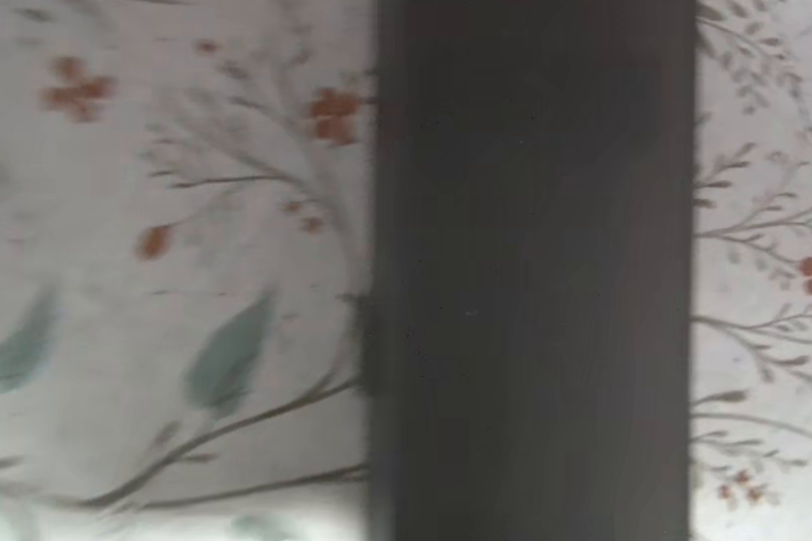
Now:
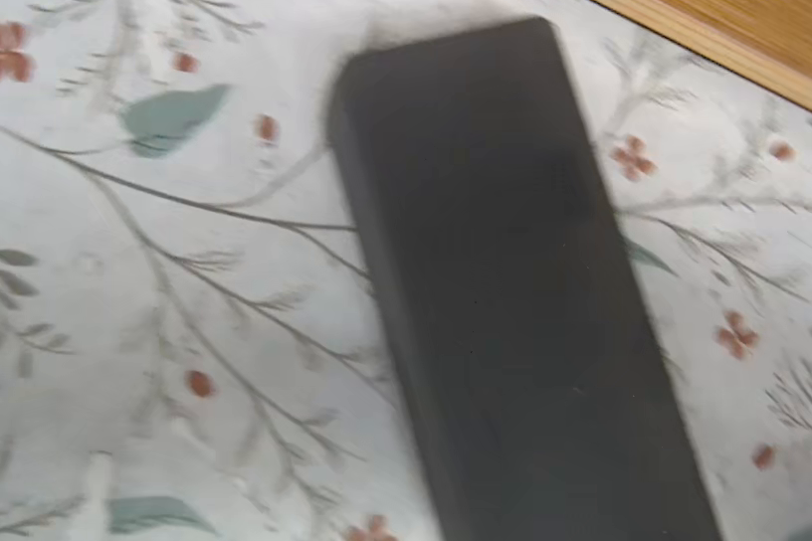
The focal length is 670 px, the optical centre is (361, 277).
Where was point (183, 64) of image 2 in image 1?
out of view
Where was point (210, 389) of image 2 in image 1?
out of view
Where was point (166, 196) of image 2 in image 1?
out of view
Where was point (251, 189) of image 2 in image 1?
out of view
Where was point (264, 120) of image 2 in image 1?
out of view
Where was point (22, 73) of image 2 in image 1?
out of view
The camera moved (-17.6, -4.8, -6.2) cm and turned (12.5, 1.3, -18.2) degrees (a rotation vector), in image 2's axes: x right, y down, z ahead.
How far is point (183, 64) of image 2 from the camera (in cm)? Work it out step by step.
Same point in image 1: out of view, so can't triangulate
Depth ~ 19.3 cm
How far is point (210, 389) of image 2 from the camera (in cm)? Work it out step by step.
Same point in image 1: out of view, so can't triangulate
Depth ~ 18.0 cm
